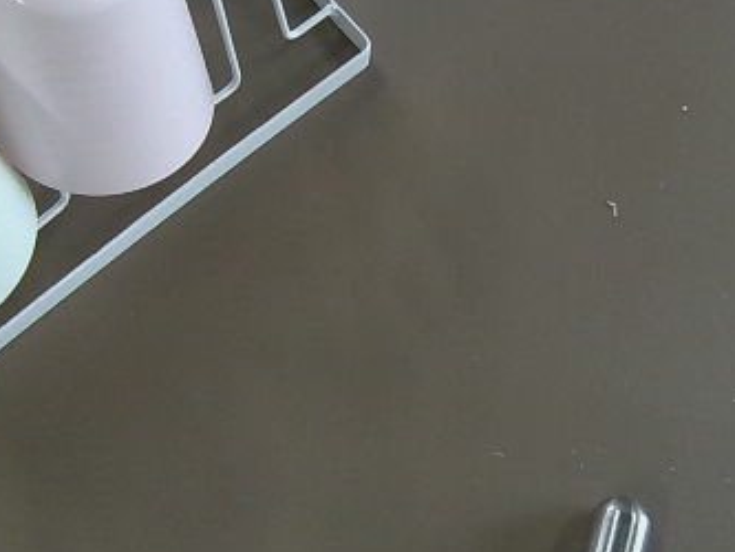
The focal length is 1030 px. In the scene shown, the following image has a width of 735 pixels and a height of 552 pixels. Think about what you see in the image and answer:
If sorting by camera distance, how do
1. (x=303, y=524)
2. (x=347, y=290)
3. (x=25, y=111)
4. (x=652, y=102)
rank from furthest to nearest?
(x=652, y=102), (x=347, y=290), (x=303, y=524), (x=25, y=111)

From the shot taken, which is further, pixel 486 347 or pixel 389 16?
pixel 389 16

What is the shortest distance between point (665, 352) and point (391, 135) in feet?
0.507

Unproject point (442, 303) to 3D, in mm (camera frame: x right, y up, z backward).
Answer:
(32, -12, -440)

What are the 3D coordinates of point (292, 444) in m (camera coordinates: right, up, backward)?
(-0.030, -0.069, -0.419)

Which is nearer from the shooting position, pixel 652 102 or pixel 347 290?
pixel 347 290

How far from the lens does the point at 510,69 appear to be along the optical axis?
474mm

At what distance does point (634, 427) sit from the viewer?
1.403 feet

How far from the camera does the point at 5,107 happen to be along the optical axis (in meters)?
0.329

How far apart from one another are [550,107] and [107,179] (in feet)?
0.702

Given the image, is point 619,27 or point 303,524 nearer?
point 303,524

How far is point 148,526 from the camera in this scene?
40.8 cm

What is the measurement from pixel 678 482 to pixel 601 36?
21.1 centimetres

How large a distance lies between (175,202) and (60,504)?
130 millimetres

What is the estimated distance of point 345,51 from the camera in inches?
18.56

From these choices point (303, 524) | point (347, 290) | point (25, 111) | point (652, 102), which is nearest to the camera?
point (25, 111)

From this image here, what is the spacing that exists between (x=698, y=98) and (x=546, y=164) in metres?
0.083

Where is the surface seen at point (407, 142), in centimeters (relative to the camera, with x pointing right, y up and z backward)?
(1.8, 6.0, -46.1)

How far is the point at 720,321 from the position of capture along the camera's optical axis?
1.455 ft

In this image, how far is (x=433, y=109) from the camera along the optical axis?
0.466 meters

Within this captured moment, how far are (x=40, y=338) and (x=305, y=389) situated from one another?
10.8 centimetres

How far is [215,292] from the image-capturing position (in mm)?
437

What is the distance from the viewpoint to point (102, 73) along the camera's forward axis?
1.025 feet
